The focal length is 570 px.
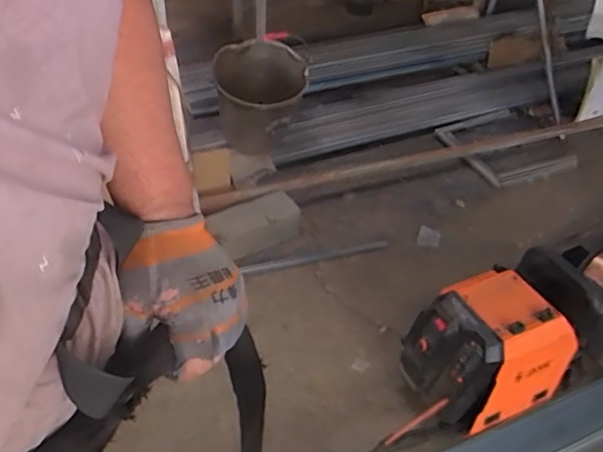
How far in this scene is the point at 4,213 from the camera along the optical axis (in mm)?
260

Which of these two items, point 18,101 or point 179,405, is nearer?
point 18,101

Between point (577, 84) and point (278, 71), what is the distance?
1205 millimetres

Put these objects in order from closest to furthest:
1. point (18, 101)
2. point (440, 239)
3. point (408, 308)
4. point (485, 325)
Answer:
point (18, 101) < point (485, 325) < point (408, 308) < point (440, 239)

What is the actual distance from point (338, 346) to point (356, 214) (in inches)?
22.95

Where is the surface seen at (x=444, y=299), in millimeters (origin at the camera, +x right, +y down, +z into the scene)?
(312, 164, 1269)

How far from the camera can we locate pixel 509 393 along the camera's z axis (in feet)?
4.12

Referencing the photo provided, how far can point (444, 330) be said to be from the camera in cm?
126.8

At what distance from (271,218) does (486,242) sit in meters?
0.71

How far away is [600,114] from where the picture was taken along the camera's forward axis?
7.870 feet

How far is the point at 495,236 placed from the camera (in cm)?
191.2

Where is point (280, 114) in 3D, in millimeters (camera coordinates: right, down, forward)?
(-75, -385, 1975)

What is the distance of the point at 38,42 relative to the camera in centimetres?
25.0

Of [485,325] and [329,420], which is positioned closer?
[485,325]

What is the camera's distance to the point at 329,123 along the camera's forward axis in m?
2.50

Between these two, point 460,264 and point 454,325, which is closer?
point 454,325

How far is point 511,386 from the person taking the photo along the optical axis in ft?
4.11

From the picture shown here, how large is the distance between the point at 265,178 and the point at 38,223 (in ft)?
5.51

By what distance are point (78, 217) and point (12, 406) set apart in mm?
113

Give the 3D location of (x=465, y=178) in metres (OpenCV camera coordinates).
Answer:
(0.612, -0.178, 2.193)

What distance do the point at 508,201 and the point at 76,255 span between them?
1.95 metres

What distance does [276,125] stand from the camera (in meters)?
1.98

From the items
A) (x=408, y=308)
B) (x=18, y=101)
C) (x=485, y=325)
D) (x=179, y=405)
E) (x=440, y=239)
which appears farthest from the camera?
(x=440, y=239)
